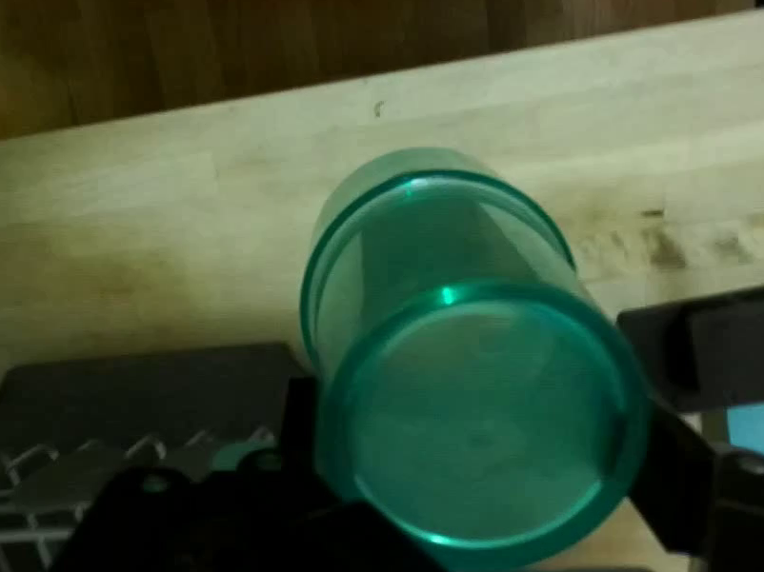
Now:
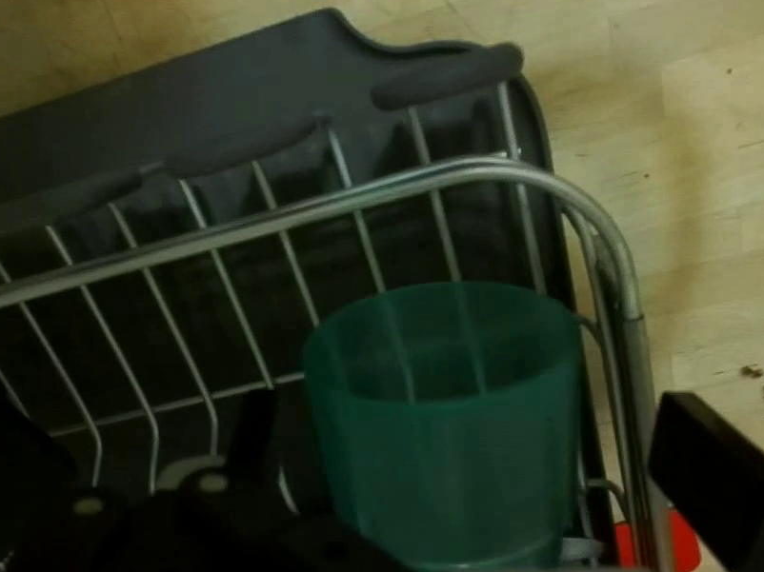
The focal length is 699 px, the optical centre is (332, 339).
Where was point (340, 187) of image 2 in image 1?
hidden
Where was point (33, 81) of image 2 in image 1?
[71, 337]
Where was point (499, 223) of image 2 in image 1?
hidden
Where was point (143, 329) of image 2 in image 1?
hidden
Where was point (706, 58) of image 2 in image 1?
hidden
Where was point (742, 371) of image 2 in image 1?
out of view
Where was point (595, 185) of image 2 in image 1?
hidden
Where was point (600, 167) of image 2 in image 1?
hidden
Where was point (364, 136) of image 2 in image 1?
hidden
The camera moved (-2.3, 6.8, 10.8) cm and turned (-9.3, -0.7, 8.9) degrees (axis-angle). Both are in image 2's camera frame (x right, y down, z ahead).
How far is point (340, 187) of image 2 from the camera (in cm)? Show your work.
Match in image 1: hidden, so can't triangulate
Depth ~ 28.5 cm
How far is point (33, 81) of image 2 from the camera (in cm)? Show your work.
Match in image 1: (71, 337)
Lens distortion: small
With the camera's turn undone = (71, 337) rotated by (9.3, 0.7, -8.9) degrees = (72, 263)
Disparity in y = 263 - 81 = 182 px
Pixels from centre = 263 - 339 = -76 px
Depth = (focal length * move down - pixels from centre * move ahead) / disparity = (699 * 6.8 - (-76) * 10.8) / 182 = (4753.2 - (-820.8)) / 182 = 5574 / 182 = 30.6 cm
